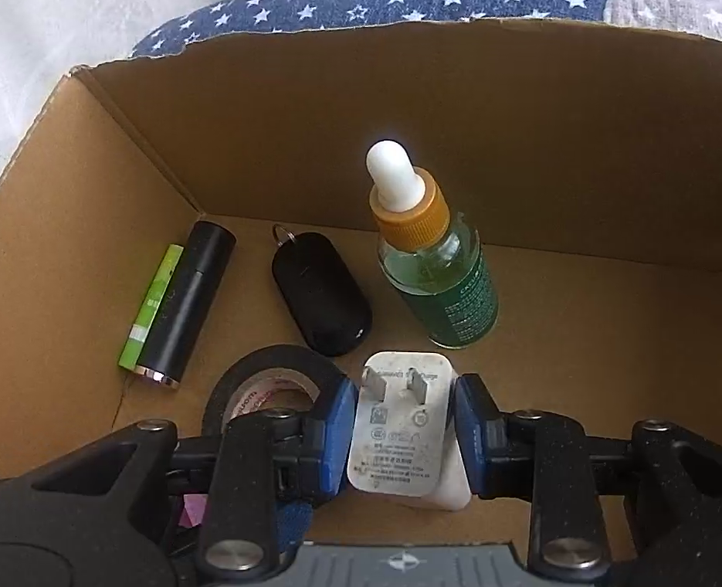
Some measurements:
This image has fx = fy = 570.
Q1. nearer the camera? the open cardboard box located at (602, 157) or the black key fob located at (320, 296)
A1. the open cardboard box

Q2. closer one? the black tube located at (185, 300) / the green dropper bottle located at (436, 276)
A2. the green dropper bottle

Q3. How long would a straight line from the black key fob located at (320, 296) to the white charger plug located at (405, 442) be, in mm?
A3. about 112mm

Q4. Which is nearer in depth, the white charger plug located at (405, 442) or the green tube located at (148, 307)?
A4. the white charger plug

Q5. Quick one: the surface at (577, 358) nearer the lens than the surface at (458, 34)? (yes/no)
A5. no

Q6. How far off is the surface at (603, 357) from whoever took this picture, in mm?
A6. about 196mm

Q7. What's the distance to the surface at (325, 364) from the camera position, in mm?
A7. about 217mm

